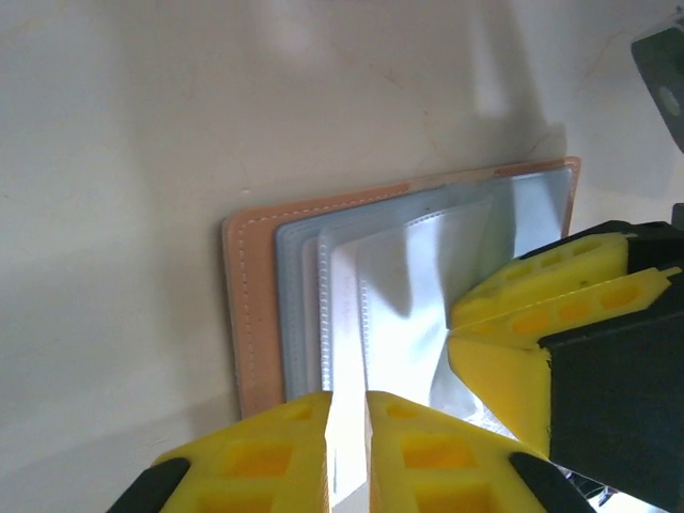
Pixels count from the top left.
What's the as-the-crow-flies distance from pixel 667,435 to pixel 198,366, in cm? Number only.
11.7
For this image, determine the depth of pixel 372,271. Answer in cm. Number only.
12.6
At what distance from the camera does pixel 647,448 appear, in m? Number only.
0.103
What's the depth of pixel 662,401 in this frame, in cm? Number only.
9.9
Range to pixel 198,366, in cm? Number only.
10.8
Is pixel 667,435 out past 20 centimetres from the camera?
No
